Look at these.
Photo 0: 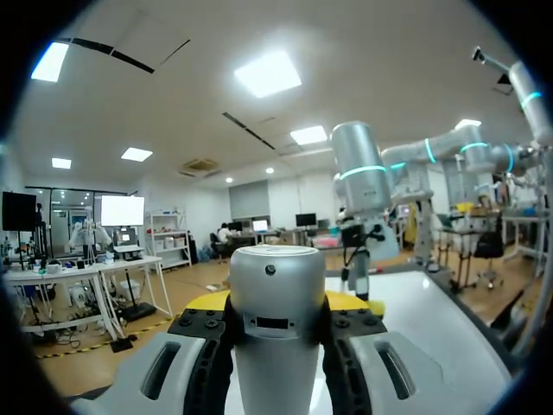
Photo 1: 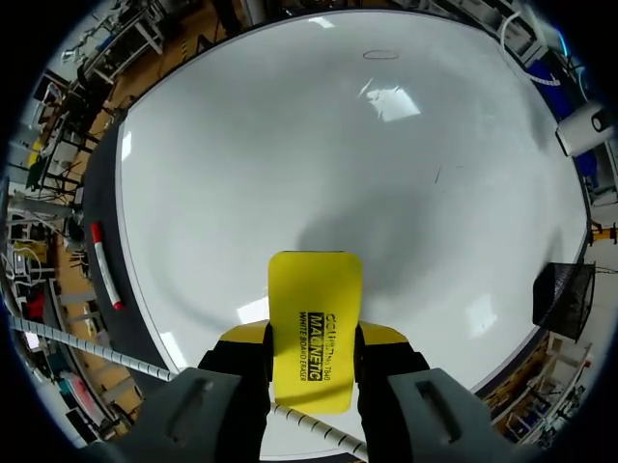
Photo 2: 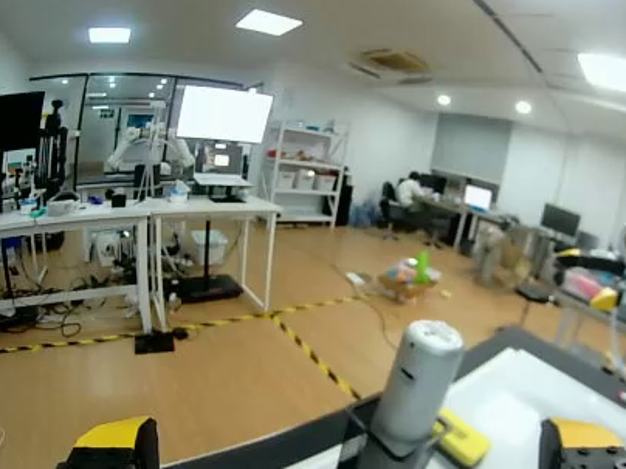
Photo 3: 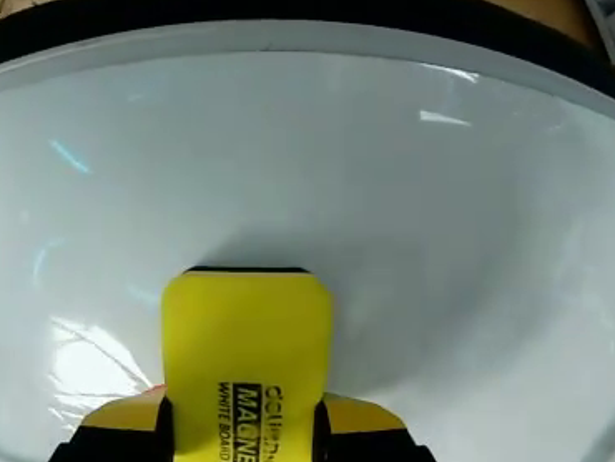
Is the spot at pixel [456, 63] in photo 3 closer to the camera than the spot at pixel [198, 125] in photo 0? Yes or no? Yes
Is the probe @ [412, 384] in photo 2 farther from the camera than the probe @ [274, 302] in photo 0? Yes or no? Yes
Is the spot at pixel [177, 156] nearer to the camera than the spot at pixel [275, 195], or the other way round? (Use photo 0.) spot at pixel [177, 156]
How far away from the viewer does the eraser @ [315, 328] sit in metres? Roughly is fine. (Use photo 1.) 0.1
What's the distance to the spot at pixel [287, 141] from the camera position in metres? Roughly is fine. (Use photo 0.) 3.5
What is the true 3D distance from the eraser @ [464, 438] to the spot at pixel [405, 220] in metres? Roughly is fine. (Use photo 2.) 5.2
